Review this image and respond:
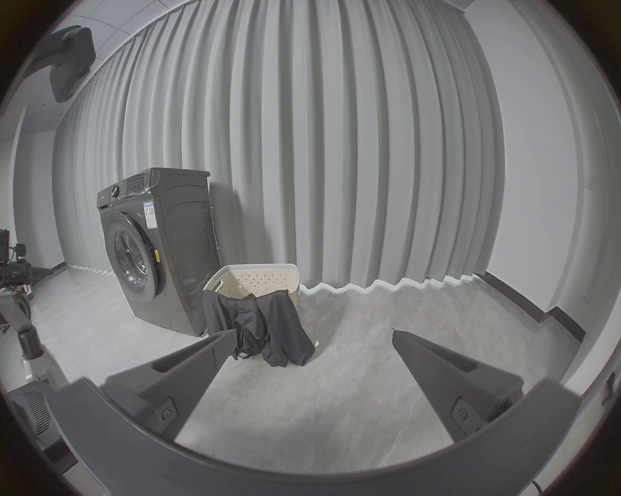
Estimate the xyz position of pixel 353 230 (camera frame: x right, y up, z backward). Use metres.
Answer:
(0.283, 0.119, -1.091)

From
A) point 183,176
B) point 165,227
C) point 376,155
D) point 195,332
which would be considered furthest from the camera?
point 376,155

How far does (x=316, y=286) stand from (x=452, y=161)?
1.351m

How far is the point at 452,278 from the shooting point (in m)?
1.183

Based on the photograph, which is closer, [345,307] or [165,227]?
[165,227]

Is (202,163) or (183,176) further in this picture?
(202,163)

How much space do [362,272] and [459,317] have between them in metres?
0.721

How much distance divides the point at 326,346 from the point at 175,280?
0.760 metres

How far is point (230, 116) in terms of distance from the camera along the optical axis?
0.870m

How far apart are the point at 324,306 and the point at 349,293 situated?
0.777 ft

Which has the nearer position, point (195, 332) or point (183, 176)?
point (183, 176)

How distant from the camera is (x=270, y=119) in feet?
2.803

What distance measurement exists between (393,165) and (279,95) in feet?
2.704

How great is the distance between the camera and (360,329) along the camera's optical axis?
0.827 meters

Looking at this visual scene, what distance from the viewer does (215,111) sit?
2.616 ft

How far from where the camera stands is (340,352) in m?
0.694

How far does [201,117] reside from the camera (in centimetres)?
84.0

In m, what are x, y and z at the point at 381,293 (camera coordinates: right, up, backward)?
(0.505, -0.326, -1.135)

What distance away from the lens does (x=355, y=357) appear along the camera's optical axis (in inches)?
25.92

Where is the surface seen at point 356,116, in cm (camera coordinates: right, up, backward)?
(28.3, 81.9, -85.8)

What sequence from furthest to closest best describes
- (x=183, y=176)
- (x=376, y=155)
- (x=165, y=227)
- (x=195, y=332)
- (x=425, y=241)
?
1. (x=425, y=241)
2. (x=376, y=155)
3. (x=195, y=332)
4. (x=183, y=176)
5. (x=165, y=227)

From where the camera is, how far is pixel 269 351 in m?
0.581

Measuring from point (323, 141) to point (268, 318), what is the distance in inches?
39.50
